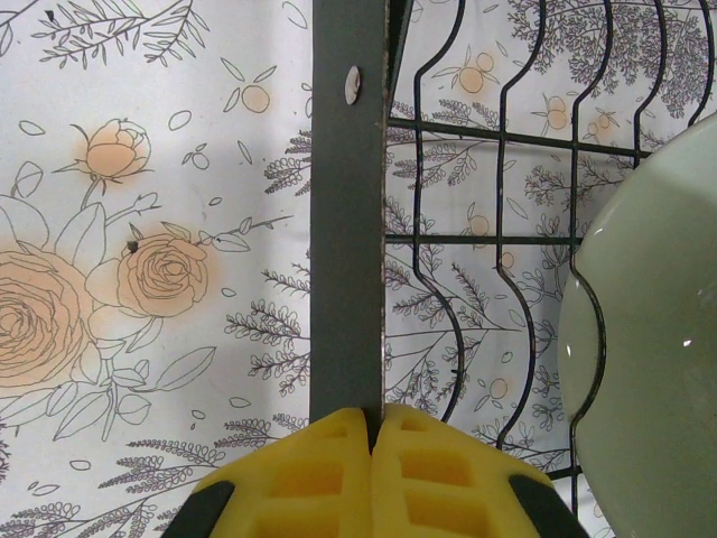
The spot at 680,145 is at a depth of 133 mm.
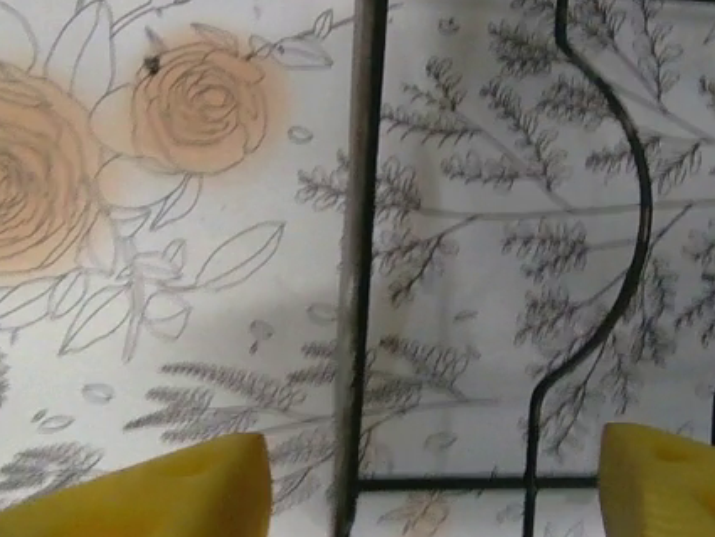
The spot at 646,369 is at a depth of 141 mm.
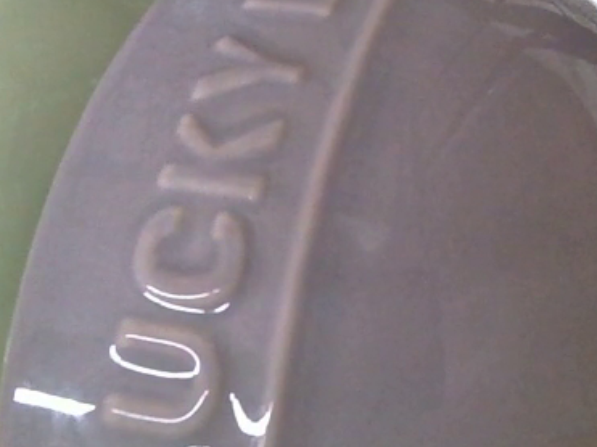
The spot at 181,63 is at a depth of 64 mm.
